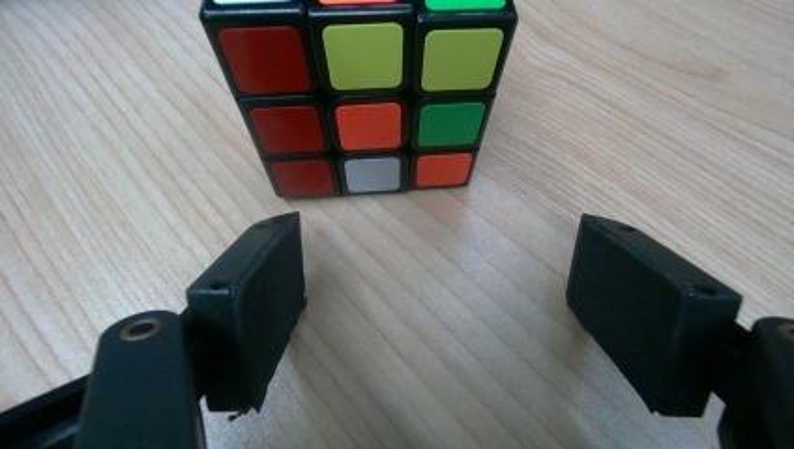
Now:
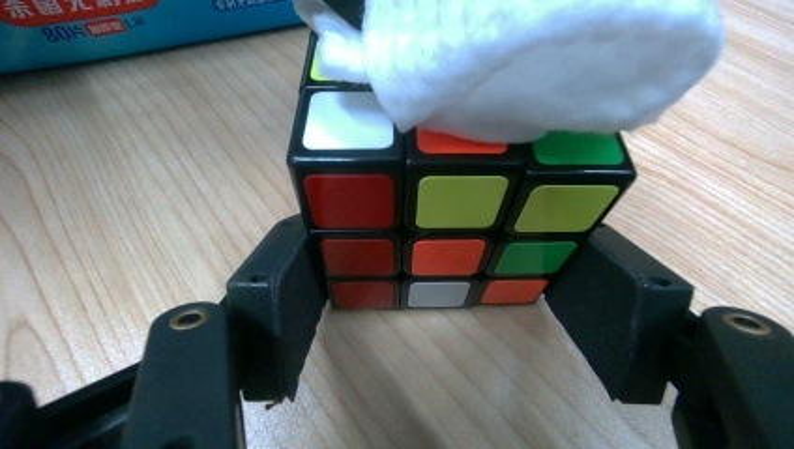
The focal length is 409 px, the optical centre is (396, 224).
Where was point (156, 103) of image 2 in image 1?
[72, 29]
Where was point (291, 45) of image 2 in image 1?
out of view
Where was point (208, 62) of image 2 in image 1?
out of view
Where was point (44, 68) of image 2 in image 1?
out of view
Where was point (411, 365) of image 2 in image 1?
[318, 247]
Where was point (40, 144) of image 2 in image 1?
out of view
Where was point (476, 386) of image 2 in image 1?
[378, 260]
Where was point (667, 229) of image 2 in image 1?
[563, 123]
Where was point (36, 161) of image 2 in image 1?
out of view
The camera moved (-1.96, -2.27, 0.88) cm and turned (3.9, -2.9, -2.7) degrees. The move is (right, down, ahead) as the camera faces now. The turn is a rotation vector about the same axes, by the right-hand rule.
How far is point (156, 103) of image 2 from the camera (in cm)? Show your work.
Match in image 1: (72, 29)
Lens distortion: small
Corrected for the turn = (72, 29) rotated by (-3.9, 2.9, 2.7) degrees = (121, 55)
Shift in y = 55 - 103 = -48 px
Pixels from centre = 55 - 224 = -169 px
Depth = (focal length * move down - pixels from centre * move ahead) / shift = (409 * (-2.27) - (-169) * 0.88) / (-48) = (-928.43 - (-148.72)) / (-48) = -779.71 / (-48) = 16.2 cm
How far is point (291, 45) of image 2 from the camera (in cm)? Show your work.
Match in image 1: out of view, so can't triangulate
Estimated depth ≈ 17.6 cm
